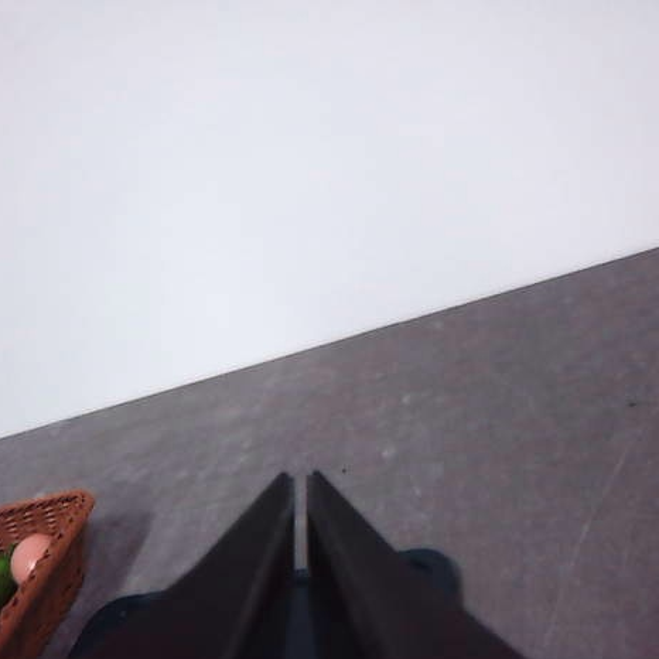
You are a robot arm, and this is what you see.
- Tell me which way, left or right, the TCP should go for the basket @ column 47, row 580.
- Left!
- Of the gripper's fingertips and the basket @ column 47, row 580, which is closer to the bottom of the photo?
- The basket @ column 47, row 580 is closer to the bottom edge than the gripper's fingertips.
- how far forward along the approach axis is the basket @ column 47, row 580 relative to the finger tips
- Around 25.6 cm to go.
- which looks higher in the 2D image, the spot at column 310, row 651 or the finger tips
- In the 2D image, the finger tips appear higher than the spot at column 310, row 651.
